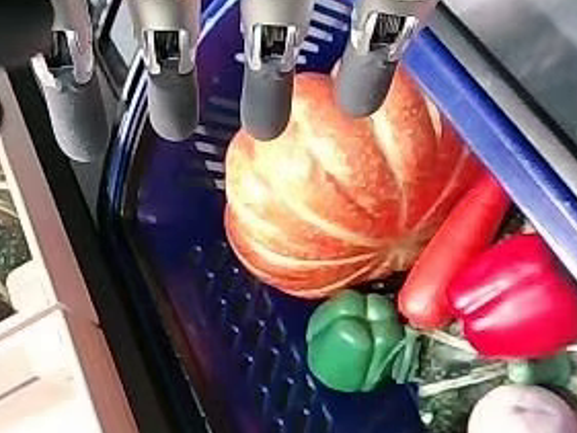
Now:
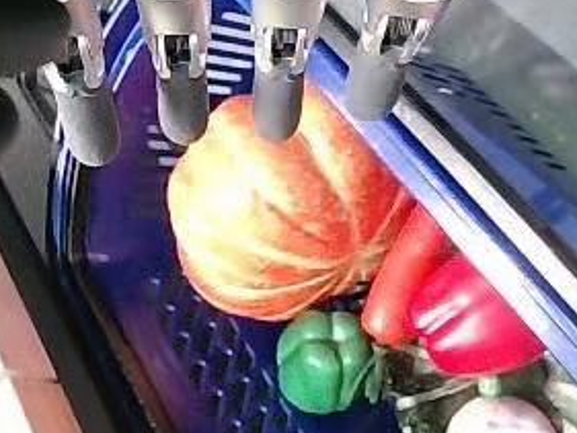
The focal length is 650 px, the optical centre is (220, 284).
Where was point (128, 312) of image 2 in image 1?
[169, 276]
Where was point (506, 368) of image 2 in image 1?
[541, 351]
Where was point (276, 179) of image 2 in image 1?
[338, 150]
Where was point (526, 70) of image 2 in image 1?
[576, 89]
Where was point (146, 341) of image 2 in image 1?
[183, 306]
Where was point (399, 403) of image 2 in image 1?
[422, 389]
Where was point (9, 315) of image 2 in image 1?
[62, 256]
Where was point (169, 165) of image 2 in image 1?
[224, 138]
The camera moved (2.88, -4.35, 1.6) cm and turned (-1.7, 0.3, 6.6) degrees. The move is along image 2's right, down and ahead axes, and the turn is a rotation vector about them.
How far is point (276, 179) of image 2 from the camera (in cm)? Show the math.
Same point in image 1: (338, 150)
Lens distortion: small
Corrected for the turn = (338, 150) rotated by (1.7, -0.3, -6.6) degrees = (318, 117)
Parallax in y = 117 - 179 = -62 px
Pixels from centre = 117 - 284 = -167 px
Depth = (focal length × move down - pixels from centre × move ahead) / parallax = (650 × (-4.35) - (-167) × 1.6) / (-62) = (-2827.5 - (-267.2)) / (-62) = -2560.3 / (-62) = 41.3 cm
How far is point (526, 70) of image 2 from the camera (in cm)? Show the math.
Same point in image 1: (576, 89)
Lens distortion: small
Corrected for the turn = (576, 89) rotated by (1.7, -0.3, -6.6) degrees = (549, 28)
Parallax in y = 28 - 70 = -42 px
Pixels from centre = 28 - 284 = -256 px
Depth = (focal length × move down - pixels from centre × move ahead) / parallax = (650 × (-4.35) - (-256) × 1.6) / (-42) = (-2827.5 - (-409.6)) / (-42) = -2417.9 / (-42) = 57.6 cm
